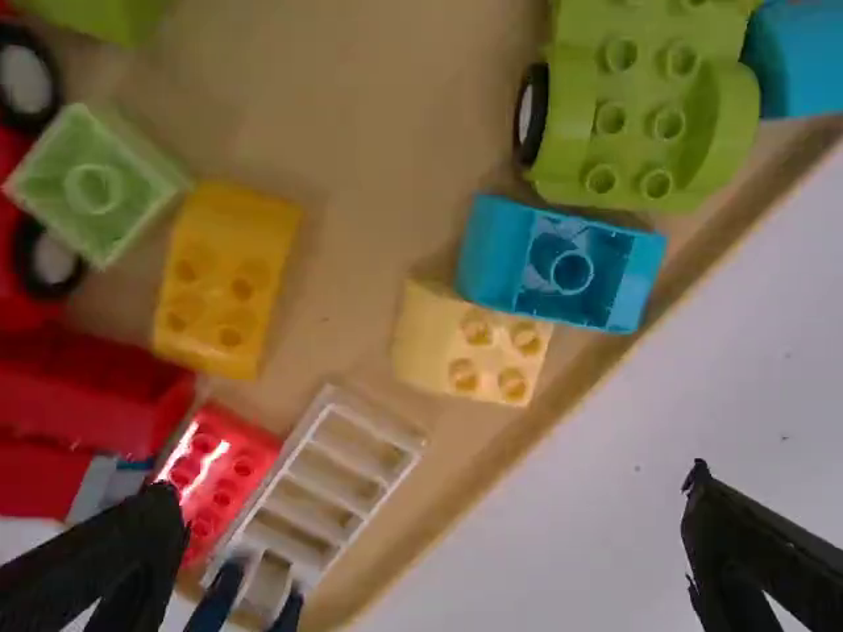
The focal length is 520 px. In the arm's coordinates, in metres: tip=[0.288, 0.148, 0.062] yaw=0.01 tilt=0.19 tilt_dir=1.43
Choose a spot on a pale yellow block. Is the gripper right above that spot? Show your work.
Pale yellow block: pixel (477, 345)
Going straight down, the gripper lands at: (428, 368)
Offset right in the picture ~ 0.015 m
Offset up in the picture ~ 0.007 m
Picture right, in the arm's axes = (cos(yaw), sin(yaw)) = (cos(0.01), sin(0.01)) = (1.000, 0.010)
Picture up, in the arm's axes = (-sin(yaw), cos(yaw)) = (-0.010, 1.000)
Move = offset right * picture right + offset up * picture up = 0.015 * (1.000, 0.010) + 0.007 * (-0.010, 1.000) = (0.015, 0.007) m
Target = tip + move = (0.288, 0.148) + (0.015, 0.007) = (0.303, 0.155) m
Distance to move = sqrt(0.015**2 + 0.007**2) = 0.017 m
Lined up (within 0.02 m)? 0.017 < 0.02, so yes
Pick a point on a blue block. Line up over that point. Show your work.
Blue block: pixel (559, 262)
Going straight down, the gripper lands at: (428, 368)
Offset right in the picture ~ 0.039 m
Offset up in the picture ~ 0.033 m
Picture right, in the arm's axes = (cos(yaw), sin(yaw)) = (cos(0.01), sin(0.01)) = (1.000, 0.010)
Picture up, in the arm's axes = (-sin(yaw), cos(yaw)) = (-0.010, 1.000)
Move = offset right * picture right + offset up * picture up = 0.039 * (1.000, 0.010) + 0.033 * (-0.010, 1.000) = (0.039, 0.033) m
Target = tip + move = (0.288, 0.148) + (0.039, 0.033) = (0.327, 0.181) m
Distance to move = sqrt(0.039**2 + 0.033**2) = 0.051 m
Lined up before the move (within 0.02 m)? 0.051 >= 0.02, so no
